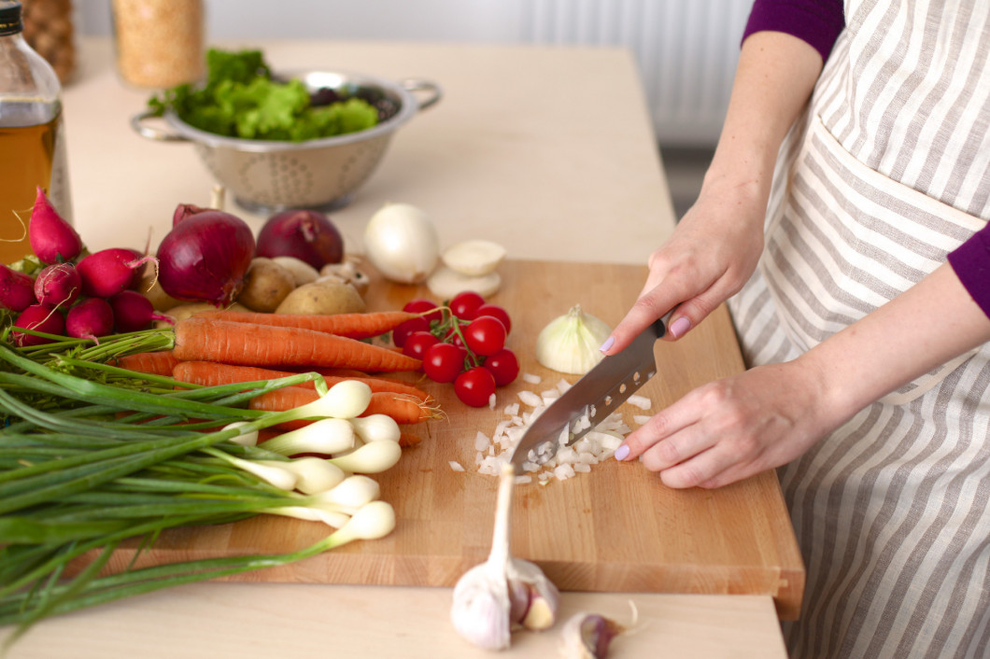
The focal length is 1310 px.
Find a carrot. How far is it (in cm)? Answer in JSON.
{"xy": [260, 373], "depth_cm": 94.8}
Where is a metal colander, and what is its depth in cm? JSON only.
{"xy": [303, 161], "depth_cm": 121.7}
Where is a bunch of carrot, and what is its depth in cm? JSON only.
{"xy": [290, 355], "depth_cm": 96.9}
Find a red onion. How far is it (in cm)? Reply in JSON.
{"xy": [206, 258], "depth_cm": 98.5}
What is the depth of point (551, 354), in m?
1.03
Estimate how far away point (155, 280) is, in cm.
99.6
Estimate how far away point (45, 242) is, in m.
0.95
